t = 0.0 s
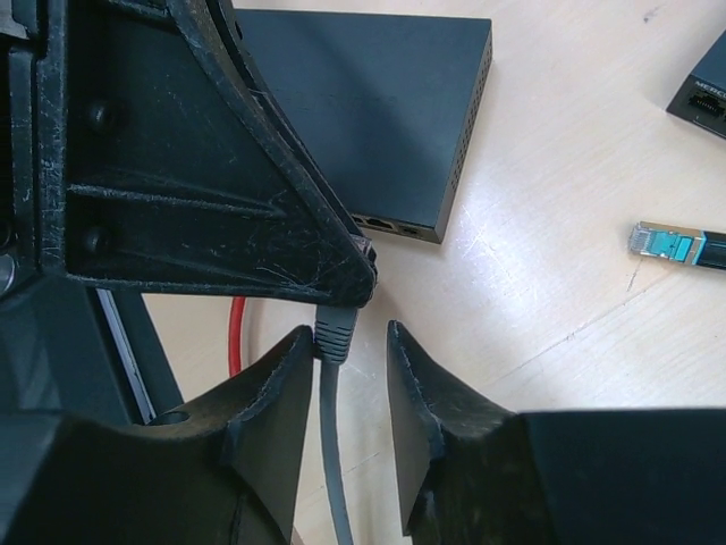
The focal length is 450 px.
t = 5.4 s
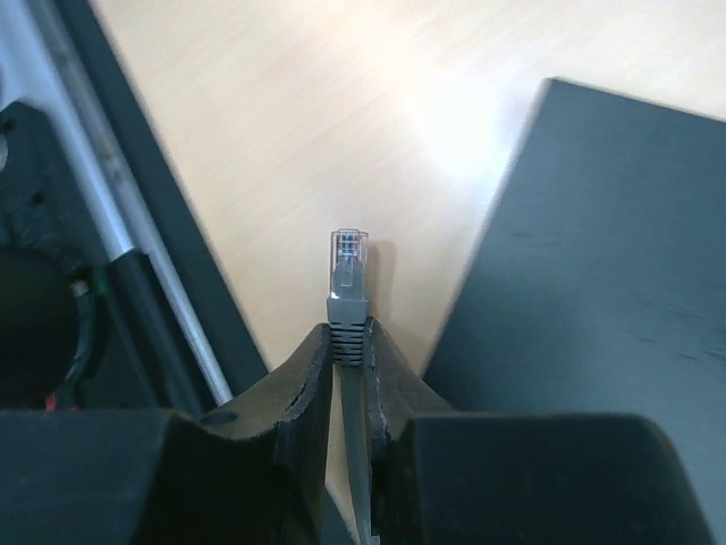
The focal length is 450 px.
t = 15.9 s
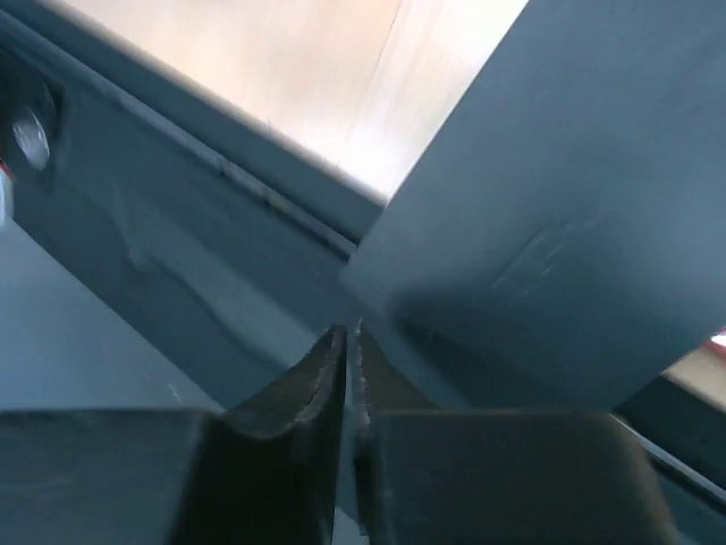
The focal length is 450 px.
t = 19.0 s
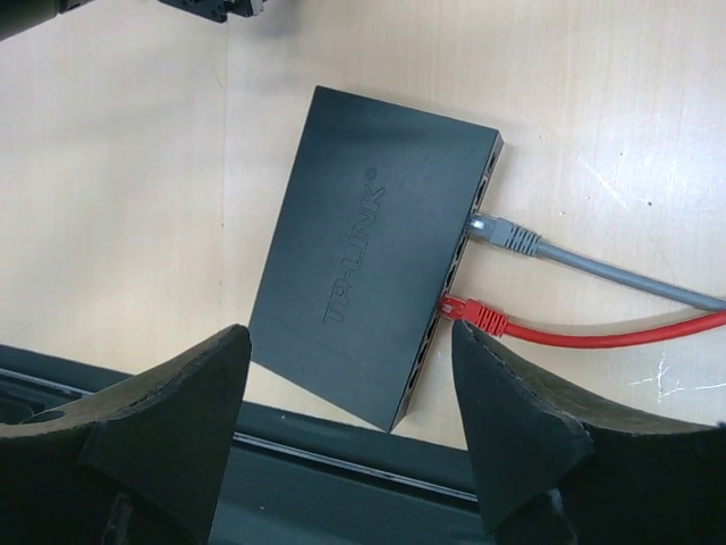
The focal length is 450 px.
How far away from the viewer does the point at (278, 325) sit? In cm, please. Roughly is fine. 25
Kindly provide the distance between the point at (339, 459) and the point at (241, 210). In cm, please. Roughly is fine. 17
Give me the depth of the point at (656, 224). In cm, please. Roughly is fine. 20
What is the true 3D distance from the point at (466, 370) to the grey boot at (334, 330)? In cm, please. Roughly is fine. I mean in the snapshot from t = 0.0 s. 7
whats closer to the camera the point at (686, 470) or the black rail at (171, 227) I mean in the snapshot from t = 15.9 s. point at (686, 470)
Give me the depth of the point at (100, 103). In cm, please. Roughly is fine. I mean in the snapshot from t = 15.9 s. 26
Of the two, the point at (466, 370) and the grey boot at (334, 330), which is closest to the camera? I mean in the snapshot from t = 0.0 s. grey boot at (334, 330)
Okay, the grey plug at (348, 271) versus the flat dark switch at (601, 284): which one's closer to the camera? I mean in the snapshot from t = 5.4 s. flat dark switch
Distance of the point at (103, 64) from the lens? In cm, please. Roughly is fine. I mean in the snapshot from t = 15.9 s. 25
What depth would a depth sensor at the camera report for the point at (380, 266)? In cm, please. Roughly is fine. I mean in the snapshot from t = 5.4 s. 15
